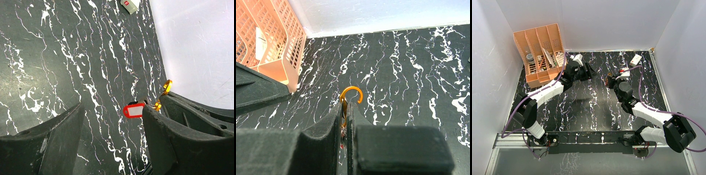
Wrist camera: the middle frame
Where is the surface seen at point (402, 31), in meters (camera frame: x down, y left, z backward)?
(-0.200, -0.171, -0.495)

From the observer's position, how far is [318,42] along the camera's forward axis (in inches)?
23.01

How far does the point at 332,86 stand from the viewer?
1.404 feet

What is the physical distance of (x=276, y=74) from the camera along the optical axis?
468 millimetres

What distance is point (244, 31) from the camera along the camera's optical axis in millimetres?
510

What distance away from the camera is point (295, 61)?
510 mm

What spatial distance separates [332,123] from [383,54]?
0.401m

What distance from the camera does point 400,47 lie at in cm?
45.3

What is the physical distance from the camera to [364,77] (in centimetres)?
41.7

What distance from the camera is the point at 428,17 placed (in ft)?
1.572

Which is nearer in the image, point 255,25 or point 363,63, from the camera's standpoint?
point 363,63

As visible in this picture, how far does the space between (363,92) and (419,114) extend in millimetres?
145

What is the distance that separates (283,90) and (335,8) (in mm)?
471

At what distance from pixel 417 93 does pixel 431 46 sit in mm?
173

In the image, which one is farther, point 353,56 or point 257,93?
point 353,56

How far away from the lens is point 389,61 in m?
0.430

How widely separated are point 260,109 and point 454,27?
0.659m

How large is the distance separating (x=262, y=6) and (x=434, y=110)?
2.100 ft

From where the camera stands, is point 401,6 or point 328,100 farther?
point 401,6

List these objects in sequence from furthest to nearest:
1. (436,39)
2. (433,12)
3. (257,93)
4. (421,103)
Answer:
(433,12) > (436,39) > (421,103) > (257,93)

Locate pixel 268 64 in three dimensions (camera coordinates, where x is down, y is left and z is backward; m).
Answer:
(-0.074, 0.257, -0.431)

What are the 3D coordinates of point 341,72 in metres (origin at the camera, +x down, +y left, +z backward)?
(-0.051, 0.036, -0.452)

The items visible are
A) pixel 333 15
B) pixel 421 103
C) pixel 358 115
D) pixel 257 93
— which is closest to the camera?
pixel 358 115
